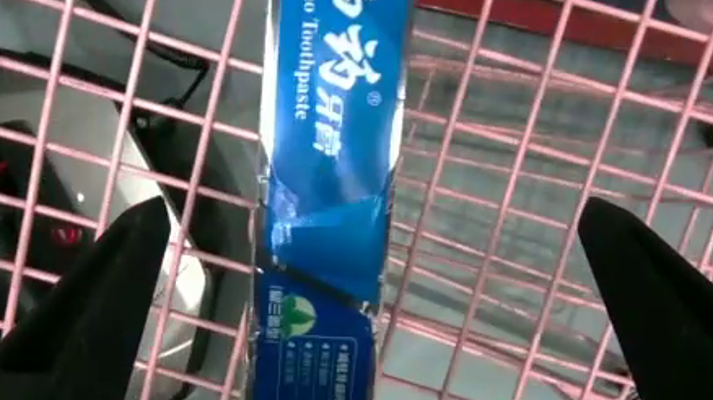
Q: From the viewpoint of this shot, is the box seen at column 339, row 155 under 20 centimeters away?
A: yes
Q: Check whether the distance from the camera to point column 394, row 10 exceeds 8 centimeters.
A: yes
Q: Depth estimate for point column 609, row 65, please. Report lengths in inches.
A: approx. 28.7 inches
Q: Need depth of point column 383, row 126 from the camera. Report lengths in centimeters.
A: approx. 13.7 centimeters
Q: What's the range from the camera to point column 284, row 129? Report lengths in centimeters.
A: approx. 13.4 centimeters
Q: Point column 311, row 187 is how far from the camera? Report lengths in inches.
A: approx. 5.3 inches
